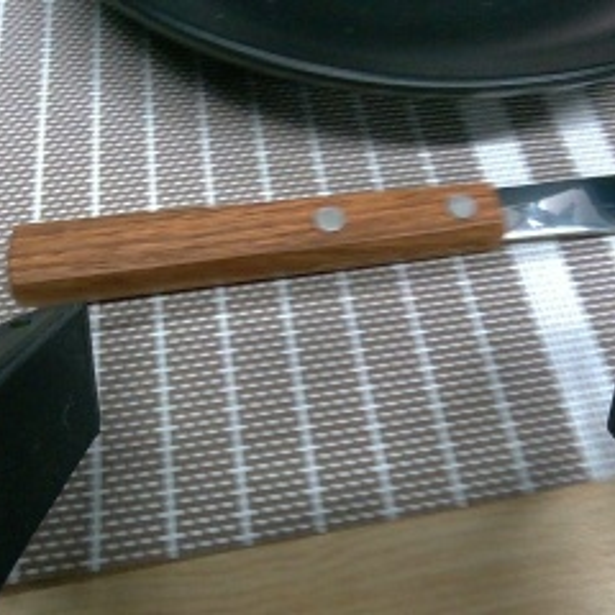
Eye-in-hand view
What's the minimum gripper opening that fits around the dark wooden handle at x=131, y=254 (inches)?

approximately 0.6 in

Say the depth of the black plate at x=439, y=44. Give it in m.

approximately 0.122 m

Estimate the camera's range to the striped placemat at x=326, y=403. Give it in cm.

approximately 10.6 cm

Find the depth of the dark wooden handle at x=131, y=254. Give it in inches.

approximately 4.1 in

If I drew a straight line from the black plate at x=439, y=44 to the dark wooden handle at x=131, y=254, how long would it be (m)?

approximately 0.080 m

